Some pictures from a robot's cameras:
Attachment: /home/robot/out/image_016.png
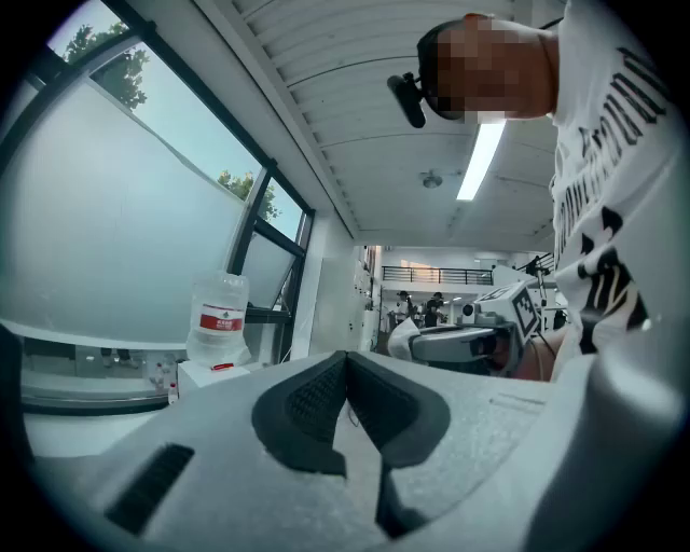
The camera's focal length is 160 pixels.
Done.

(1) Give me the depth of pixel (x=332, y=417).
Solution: About 0.3 feet.
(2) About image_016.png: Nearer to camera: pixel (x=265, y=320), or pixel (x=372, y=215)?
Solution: Pixel (x=265, y=320) is the nearer one.
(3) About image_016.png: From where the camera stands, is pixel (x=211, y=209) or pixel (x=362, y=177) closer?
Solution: Pixel (x=211, y=209) is closer to the camera.
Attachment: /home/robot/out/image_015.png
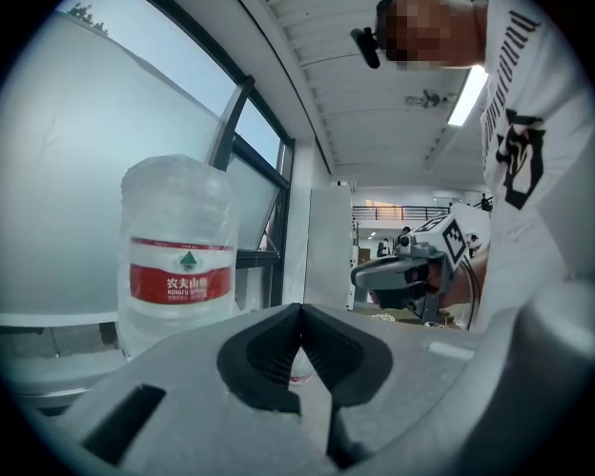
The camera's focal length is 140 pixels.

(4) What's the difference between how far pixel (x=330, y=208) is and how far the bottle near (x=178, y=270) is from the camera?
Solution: Looks like 4.1 feet.
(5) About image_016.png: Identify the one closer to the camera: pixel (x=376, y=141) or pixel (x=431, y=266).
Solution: Pixel (x=376, y=141), by the look of it.
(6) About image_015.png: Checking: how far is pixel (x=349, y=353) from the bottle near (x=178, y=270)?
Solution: About 0.8 feet.
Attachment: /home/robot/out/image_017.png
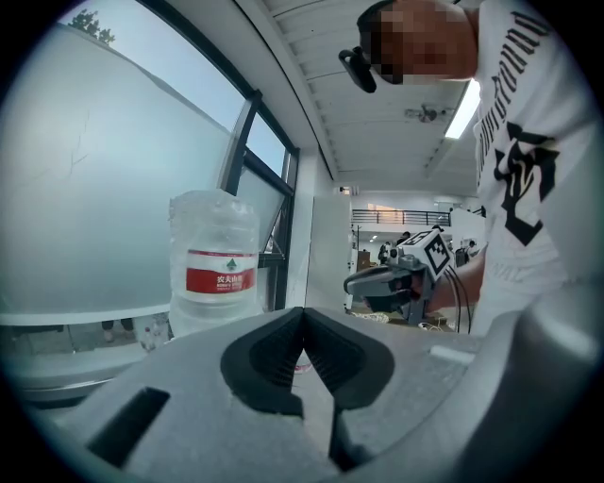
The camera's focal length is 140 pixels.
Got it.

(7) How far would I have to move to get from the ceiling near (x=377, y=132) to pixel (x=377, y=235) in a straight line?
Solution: Close to 18.2 feet.
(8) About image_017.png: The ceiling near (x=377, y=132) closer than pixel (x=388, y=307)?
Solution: No.
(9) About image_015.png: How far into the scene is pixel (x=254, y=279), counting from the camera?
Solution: About 5.2 feet.
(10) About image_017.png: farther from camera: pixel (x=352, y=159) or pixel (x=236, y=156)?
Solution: Pixel (x=352, y=159) is further.
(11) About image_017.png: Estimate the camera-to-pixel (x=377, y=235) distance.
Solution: It's 20.8 feet away.
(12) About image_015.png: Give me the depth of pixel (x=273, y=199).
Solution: Looks like 5.2 feet.
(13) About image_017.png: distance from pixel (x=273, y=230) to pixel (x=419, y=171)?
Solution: Straight line: 9.8 feet.
